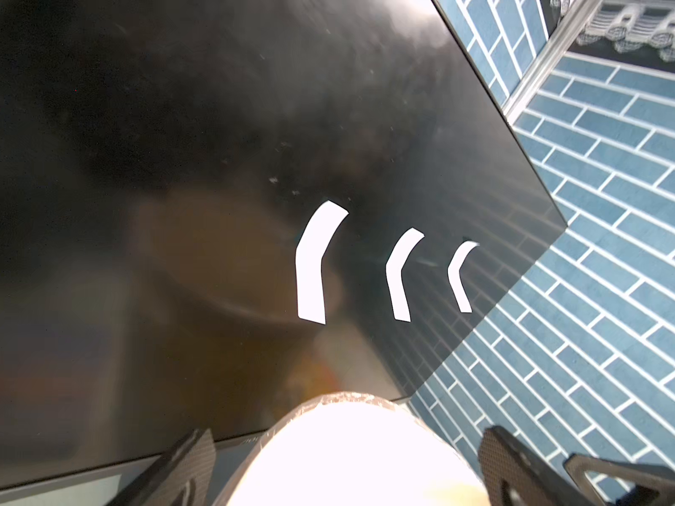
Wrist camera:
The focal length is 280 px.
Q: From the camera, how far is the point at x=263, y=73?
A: Approx. 0.122 meters.
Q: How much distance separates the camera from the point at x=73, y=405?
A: Approx. 0.167 meters.
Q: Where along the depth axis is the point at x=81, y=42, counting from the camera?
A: Approx. 0.096 meters.
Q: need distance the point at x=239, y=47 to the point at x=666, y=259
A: Approx. 0.704 meters.
